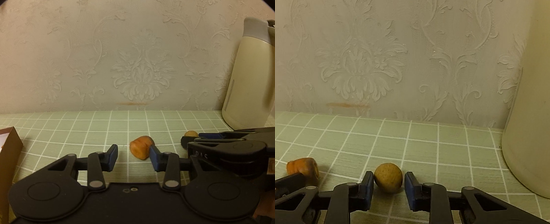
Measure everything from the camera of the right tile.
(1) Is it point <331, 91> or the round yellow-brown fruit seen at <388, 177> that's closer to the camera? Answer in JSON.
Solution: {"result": "round yellow-brown fruit seen at <388, 177>"}
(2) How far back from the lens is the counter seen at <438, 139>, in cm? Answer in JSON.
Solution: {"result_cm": 22.9}
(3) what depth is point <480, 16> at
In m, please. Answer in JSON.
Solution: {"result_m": 0.201}
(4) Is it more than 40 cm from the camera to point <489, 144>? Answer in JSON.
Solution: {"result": false}
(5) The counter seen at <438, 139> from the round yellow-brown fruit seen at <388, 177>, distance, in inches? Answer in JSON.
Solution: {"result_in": 4.3}
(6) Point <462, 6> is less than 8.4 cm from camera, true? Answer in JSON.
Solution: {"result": false}
